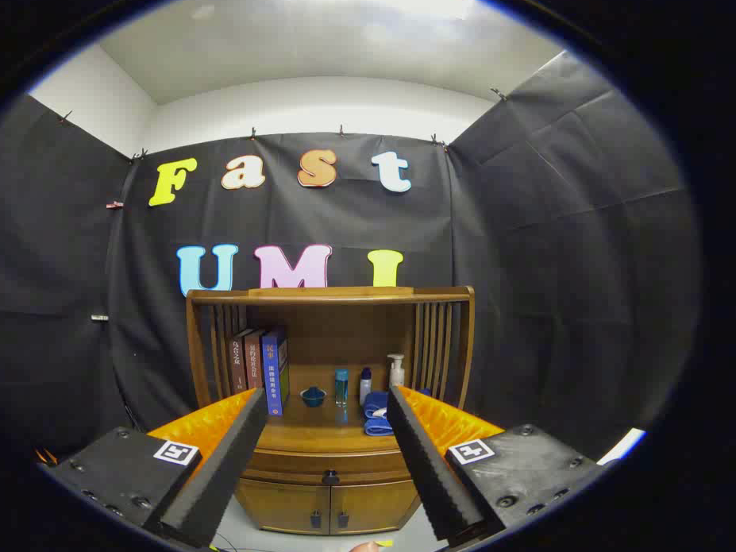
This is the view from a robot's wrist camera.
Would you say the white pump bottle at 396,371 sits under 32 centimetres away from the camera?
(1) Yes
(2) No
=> (2) No
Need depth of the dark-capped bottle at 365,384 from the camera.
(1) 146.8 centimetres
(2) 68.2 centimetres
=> (2) 68.2 centimetres
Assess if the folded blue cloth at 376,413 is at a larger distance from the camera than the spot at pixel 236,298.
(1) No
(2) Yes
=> (2) Yes
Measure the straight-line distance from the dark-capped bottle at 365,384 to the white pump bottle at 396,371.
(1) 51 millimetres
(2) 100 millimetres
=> (2) 100 millimetres
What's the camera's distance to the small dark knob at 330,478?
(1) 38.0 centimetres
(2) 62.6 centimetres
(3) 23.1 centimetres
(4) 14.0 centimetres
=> (1) 38.0 centimetres
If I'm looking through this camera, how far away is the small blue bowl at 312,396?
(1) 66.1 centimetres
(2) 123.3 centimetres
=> (1) 66.1 centimetres
